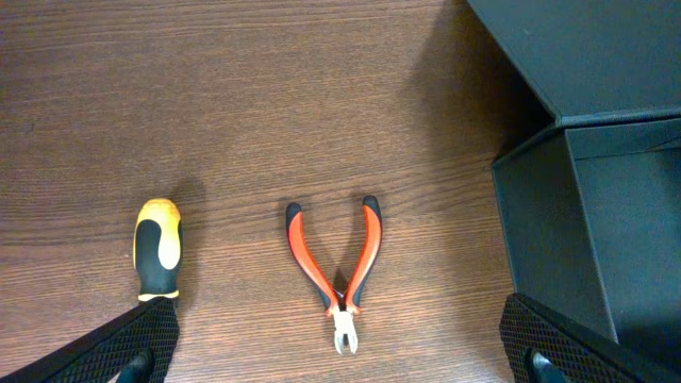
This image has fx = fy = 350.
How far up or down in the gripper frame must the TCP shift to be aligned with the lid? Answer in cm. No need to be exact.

up: 6

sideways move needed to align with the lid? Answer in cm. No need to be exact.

right: 17

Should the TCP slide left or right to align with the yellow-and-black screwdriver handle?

left

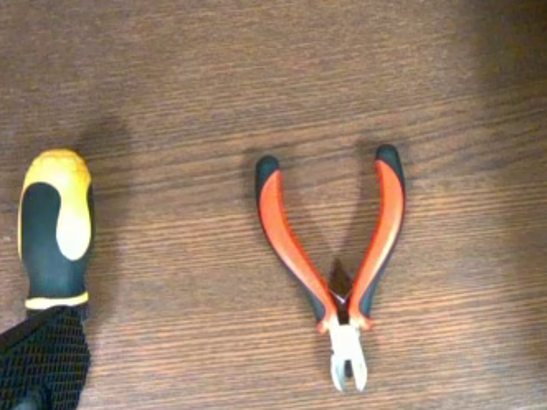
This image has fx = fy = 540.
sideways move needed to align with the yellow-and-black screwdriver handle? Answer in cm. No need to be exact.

left: 12

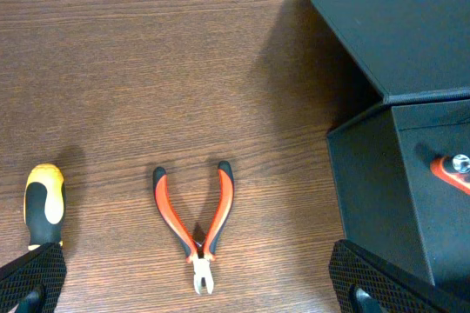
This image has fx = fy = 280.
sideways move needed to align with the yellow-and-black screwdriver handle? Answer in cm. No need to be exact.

left: 12

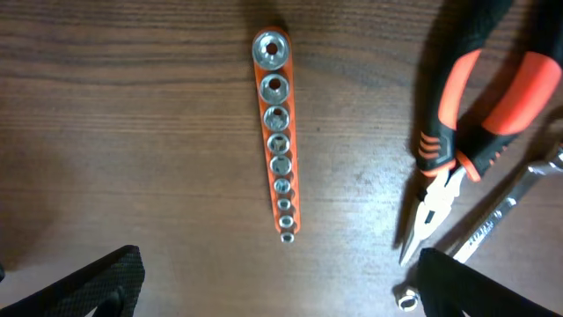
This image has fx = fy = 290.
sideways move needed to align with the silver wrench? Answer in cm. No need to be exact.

right: 15

